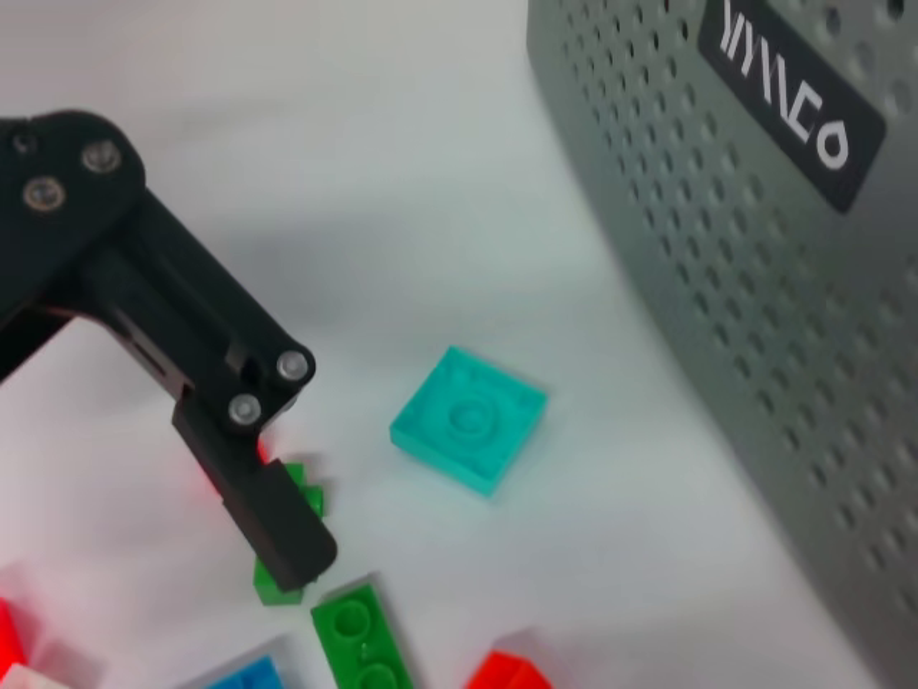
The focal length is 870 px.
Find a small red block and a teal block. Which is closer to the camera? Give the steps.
Small red block: at (10, 649), depth ~ 20.1 cm
Teal block: at (466, 424), depth ~ 23.5 cm
Comparison: 20.1 < 23.5
Closer to the camera: small red block
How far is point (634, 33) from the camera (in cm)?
22.0
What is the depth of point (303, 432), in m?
0.24
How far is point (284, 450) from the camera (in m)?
0.24
